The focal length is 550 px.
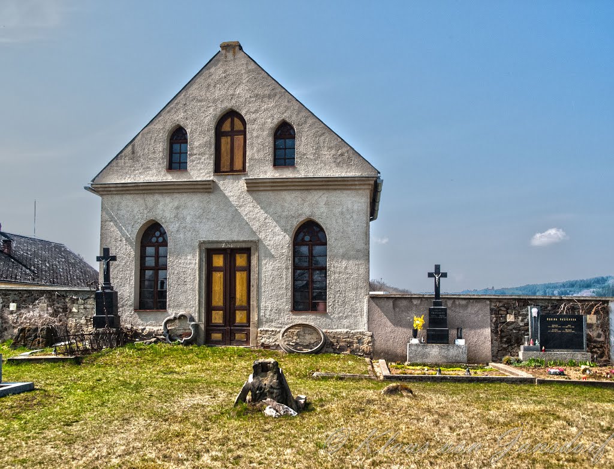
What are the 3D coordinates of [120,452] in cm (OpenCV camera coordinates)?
(-218, 255, 646)

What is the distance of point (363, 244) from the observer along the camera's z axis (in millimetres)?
15516

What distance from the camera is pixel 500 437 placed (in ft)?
22.9

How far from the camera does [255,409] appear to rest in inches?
317

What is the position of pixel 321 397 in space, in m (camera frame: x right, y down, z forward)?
(0.24, 2.68, 9.05)

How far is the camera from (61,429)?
7367 mm

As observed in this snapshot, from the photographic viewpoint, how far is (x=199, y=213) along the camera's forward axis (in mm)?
16391

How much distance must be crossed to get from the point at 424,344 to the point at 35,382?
9125 millimetres

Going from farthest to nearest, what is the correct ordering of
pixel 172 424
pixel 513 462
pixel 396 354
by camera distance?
pixel 396 354 > pixel 172 424 > pixel 513 462

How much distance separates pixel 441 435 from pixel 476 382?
488 cm

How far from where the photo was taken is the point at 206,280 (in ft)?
53.3

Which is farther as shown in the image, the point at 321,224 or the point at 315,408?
the point at 321,224

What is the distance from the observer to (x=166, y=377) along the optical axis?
11297mm

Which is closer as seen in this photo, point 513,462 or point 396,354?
point 513,462

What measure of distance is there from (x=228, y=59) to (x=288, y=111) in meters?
2.66

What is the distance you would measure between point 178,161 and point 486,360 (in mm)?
10663

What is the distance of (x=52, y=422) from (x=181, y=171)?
33.1 feet

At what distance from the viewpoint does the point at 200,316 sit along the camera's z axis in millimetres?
16062

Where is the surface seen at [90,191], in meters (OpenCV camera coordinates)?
(-6.74, -1.35, 17.19)

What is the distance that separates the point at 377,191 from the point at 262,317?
5150 millimetres

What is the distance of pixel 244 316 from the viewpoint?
52.7 feet

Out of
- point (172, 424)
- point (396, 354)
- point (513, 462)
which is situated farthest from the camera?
point (396, 354)

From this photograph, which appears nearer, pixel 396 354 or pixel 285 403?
pixel 285 403
